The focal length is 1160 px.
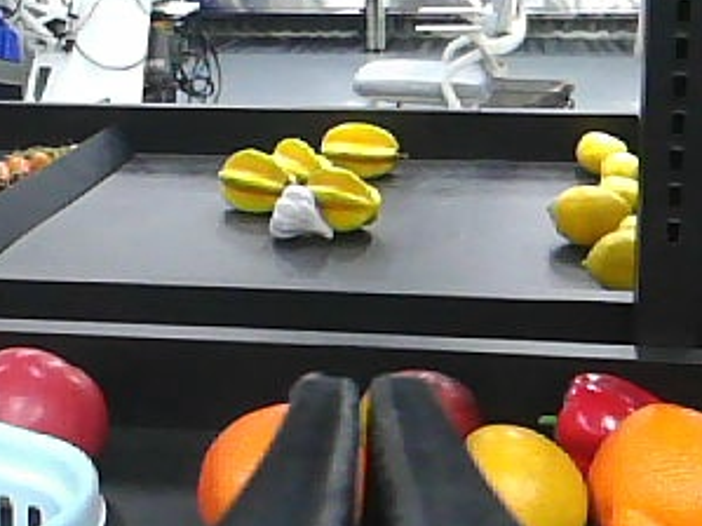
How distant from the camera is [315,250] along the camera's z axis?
1.190m

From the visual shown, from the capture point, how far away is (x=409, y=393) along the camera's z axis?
11.3cm

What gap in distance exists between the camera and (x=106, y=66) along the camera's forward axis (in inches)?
133.37

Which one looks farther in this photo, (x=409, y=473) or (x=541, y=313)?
(x=541, y=313)

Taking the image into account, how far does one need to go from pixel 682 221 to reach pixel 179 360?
34.7cm

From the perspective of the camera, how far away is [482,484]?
0.313 feet

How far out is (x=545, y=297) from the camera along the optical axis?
86.6cm

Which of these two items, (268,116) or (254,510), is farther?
(268,116)

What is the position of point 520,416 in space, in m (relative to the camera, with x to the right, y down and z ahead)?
(0.112, 0.101, 0.779)

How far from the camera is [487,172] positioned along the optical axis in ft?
4.836

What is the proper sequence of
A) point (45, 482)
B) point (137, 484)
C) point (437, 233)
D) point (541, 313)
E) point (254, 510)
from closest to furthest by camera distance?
point (254, 510) → point (45, 482) → point (137, 484) → point (541, 313) → point (437, 233)

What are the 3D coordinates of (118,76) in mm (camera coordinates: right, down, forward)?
(-680, -549, 3402)

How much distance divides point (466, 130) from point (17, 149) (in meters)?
0.623

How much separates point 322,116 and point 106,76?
202.2 centimetres

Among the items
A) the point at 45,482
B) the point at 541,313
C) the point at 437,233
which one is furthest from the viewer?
the point at 437,233

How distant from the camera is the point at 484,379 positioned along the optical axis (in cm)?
77.6

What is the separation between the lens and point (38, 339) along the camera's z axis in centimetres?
81.4

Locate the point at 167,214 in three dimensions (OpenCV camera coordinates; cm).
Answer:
(-20.7, -5.5, 132.5)

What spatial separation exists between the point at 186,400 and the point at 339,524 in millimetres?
733

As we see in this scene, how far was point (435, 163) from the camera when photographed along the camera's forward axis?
152.2cm

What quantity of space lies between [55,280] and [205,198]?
479 mm

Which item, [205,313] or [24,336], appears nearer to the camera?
[24,336]

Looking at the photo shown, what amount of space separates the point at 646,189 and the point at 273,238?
54.8cm
